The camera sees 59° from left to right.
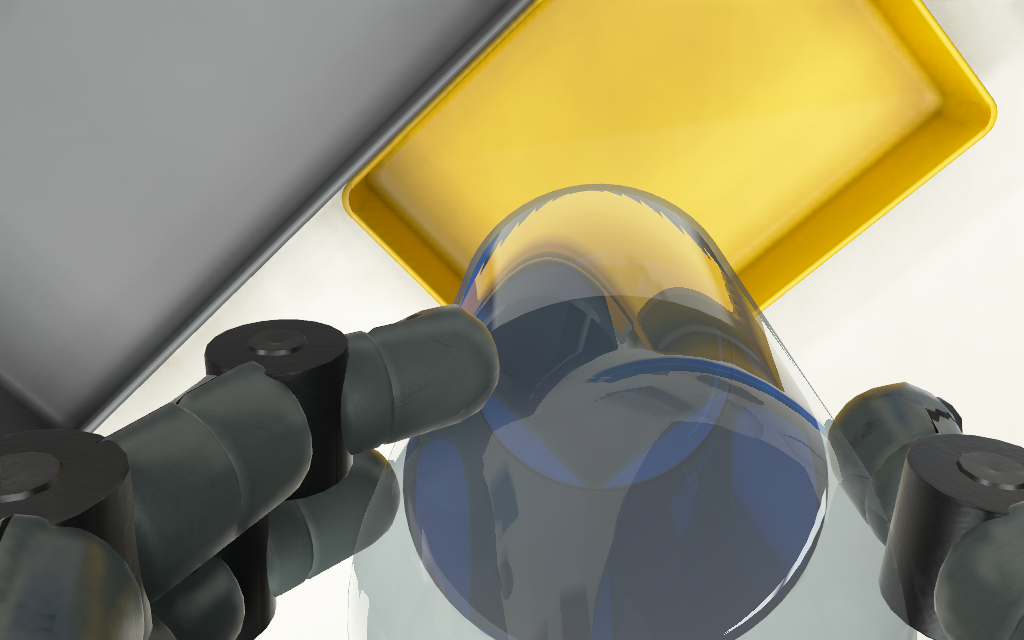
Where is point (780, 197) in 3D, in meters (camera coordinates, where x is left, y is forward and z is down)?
(-0.124, 0.414, -0.056)

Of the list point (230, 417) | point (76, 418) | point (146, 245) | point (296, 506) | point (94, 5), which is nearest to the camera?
point (230, 417)

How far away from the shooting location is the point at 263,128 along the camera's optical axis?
40.6 centimetres

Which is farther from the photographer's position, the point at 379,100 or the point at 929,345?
the point at 929,345

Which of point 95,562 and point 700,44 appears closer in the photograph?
point 95,562

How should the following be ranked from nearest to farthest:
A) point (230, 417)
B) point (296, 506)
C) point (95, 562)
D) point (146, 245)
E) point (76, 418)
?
point (95, 562)
point (230, 417)
point (296, 506)
point (146, 245)
point (76, 418)

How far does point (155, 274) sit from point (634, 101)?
240 millimetres

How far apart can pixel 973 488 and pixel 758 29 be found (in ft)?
1.074

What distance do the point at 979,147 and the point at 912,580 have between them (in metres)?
0.363

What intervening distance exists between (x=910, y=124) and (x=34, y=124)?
394 millimetres

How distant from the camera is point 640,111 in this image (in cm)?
40.1

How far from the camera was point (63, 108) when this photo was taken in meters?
0.404

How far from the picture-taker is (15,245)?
428 mm

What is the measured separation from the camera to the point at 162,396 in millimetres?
460

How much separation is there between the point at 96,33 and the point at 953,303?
0.414m

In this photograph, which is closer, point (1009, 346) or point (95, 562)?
point (95, 562)

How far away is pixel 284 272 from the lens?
17.10 inches

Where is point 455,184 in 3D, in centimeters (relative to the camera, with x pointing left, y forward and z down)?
(2.6, 41.4, -6.2)

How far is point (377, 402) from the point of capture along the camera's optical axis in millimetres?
105

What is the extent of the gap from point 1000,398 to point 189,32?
0.425 metres

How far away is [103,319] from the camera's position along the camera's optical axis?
44.1 cm

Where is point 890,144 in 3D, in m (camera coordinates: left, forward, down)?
(-0.170, 0.403, -0.079)

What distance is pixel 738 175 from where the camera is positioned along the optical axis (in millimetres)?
411
